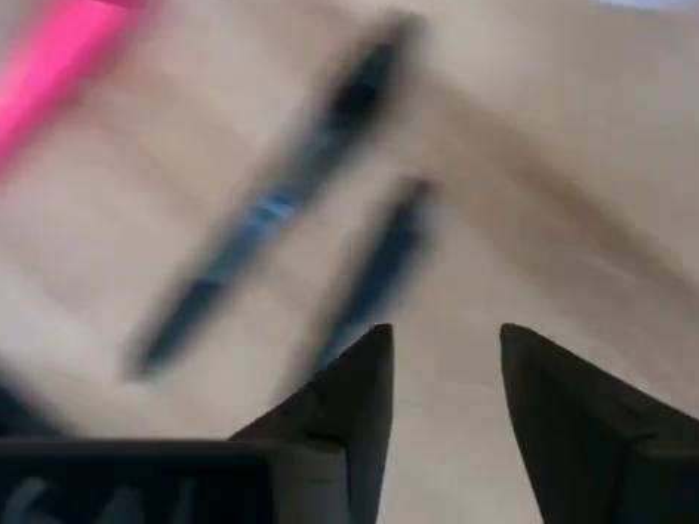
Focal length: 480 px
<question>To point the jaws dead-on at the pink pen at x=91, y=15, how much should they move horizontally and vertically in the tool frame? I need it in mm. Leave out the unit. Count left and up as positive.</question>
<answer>(+90, +72)</answer>
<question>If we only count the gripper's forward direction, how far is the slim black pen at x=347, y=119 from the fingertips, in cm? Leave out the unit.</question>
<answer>2.4</answer>
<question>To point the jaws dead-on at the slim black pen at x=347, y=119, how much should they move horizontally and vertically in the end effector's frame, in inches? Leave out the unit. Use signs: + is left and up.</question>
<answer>(+0.9, +1.8)</answer>
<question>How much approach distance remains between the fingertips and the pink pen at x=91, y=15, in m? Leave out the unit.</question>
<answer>0.041</answer>
